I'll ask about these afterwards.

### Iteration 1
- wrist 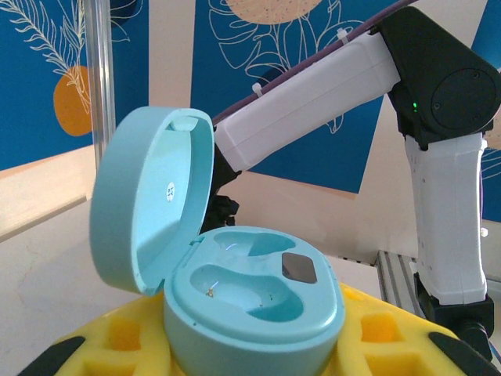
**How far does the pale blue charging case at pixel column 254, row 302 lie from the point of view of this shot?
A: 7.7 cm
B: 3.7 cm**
A

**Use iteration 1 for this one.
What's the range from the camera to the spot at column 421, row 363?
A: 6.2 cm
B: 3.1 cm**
A

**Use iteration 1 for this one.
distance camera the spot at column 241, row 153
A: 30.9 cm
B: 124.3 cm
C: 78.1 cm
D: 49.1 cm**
A


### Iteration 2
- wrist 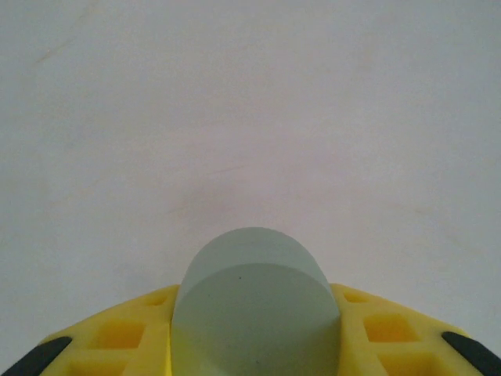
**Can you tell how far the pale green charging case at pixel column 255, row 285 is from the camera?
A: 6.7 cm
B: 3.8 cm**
A

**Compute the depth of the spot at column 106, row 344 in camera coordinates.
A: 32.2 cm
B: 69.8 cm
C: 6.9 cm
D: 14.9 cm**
C

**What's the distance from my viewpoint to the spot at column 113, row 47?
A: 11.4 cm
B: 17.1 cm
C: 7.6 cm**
B


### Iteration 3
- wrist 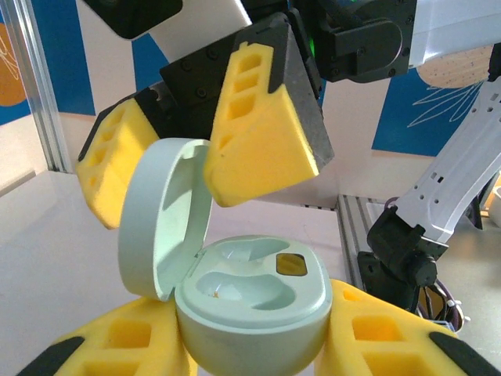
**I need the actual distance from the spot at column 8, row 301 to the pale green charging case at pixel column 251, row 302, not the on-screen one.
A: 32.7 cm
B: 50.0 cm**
B

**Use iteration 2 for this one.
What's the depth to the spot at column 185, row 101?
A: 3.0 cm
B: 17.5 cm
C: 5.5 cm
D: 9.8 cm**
B

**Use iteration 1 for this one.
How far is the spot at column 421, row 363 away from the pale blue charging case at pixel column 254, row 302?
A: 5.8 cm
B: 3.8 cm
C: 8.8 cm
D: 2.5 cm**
B

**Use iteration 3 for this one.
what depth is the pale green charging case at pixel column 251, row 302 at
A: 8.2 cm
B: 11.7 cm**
A

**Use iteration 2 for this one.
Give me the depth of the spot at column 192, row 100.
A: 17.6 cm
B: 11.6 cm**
A

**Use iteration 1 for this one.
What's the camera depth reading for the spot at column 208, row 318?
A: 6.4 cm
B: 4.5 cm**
A

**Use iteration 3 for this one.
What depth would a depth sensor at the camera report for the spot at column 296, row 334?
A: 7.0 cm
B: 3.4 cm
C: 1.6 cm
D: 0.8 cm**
A

